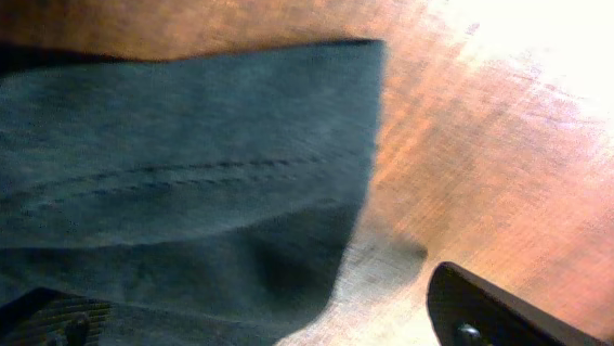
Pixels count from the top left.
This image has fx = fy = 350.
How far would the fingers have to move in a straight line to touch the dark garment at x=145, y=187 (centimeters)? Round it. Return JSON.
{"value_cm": 4}
